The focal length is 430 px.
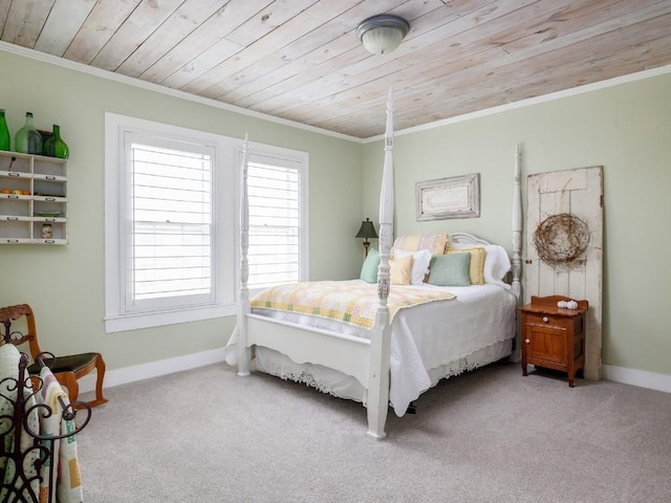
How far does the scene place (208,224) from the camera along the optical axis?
402 cm

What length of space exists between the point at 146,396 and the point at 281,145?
2823 mm

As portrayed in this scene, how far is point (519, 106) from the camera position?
413cm

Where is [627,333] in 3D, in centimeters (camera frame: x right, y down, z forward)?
(243, 69, 355)

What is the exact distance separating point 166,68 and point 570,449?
3.78m

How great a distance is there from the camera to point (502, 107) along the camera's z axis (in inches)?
167

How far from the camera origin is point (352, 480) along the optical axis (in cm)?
210

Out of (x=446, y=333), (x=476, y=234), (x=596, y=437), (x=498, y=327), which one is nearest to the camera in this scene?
(x=596, y=437)

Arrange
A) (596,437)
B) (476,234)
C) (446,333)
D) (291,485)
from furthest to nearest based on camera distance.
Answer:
(476,234) → (446,333) → (596,437) → (291,485)

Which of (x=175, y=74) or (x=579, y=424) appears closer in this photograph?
(x=579, y=424)

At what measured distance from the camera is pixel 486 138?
173 inches

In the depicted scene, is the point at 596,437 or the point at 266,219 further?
the point at 266,219

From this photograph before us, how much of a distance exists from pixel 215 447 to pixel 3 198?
2.22 metres

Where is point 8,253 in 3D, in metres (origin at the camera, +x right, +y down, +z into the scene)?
(-2.28, 0.01, 2.97)

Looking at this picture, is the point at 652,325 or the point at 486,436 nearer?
the point at 486,436

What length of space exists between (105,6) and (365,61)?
170 cm

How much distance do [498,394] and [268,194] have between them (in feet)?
9.51

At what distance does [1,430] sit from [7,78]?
2.76 meters

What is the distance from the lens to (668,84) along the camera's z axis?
3312mm

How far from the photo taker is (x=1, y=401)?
127 centimetres

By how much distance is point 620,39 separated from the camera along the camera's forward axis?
9.17ft

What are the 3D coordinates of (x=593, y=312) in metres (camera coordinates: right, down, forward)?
(2.22, 0.53, 3.66)

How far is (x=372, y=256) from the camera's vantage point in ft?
14.6
